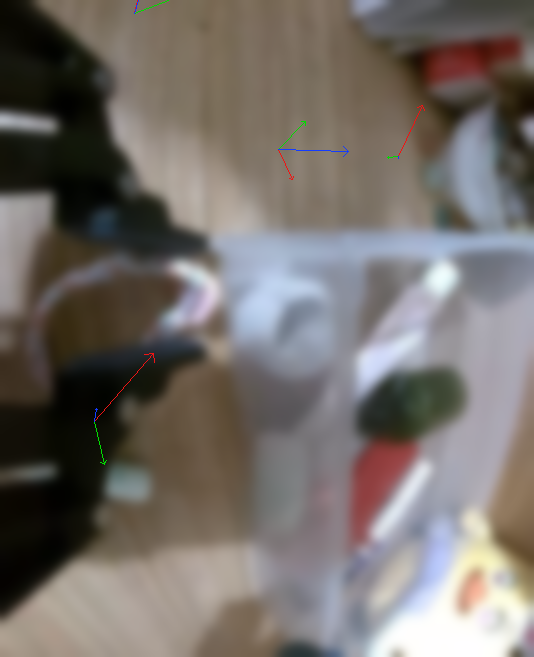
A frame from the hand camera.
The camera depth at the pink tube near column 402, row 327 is 18 cm.
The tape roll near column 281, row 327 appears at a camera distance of 10 cm.
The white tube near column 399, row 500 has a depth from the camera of 22 cm.
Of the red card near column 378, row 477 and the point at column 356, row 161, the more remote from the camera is the red card near column 378, row 477.
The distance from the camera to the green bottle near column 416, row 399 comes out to 17 cm.
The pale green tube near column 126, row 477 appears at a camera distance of 12 cm.
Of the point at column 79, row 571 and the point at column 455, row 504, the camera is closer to the point at column 79, row 571.
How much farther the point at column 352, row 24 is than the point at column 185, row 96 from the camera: 3 cm.
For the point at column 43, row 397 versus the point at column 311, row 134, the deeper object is the point at column 311, row 134.
